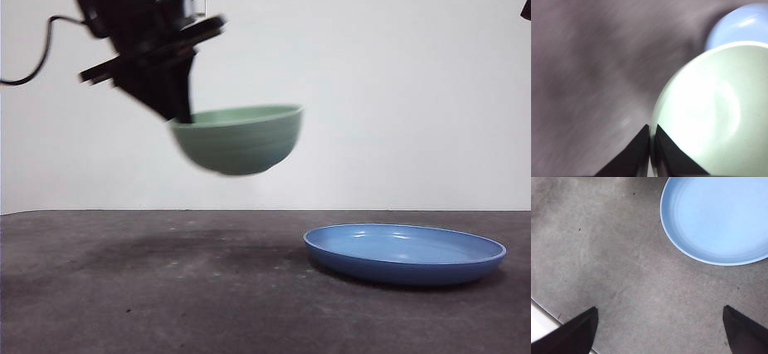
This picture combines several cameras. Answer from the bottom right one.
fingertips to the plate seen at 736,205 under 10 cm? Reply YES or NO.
NO.
